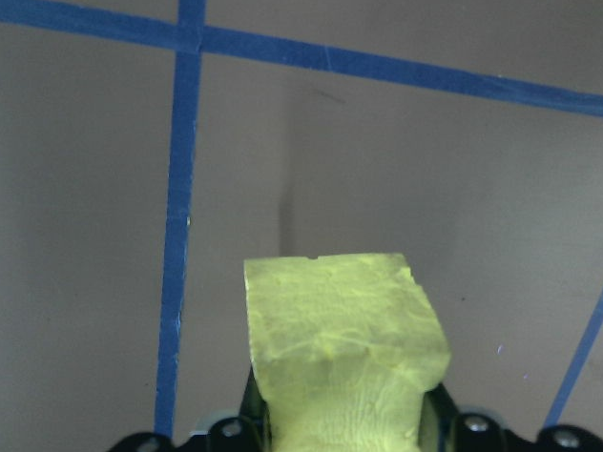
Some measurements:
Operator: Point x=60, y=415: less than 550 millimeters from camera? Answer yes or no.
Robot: Yes
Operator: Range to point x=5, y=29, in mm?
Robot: About 163 millimeters
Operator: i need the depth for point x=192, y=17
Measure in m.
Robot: About 0.171 meters
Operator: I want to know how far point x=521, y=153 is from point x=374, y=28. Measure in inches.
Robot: About 3.7 inches
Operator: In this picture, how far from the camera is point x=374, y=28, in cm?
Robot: About 18.2 centimeters
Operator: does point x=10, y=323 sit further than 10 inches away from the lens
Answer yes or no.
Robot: No
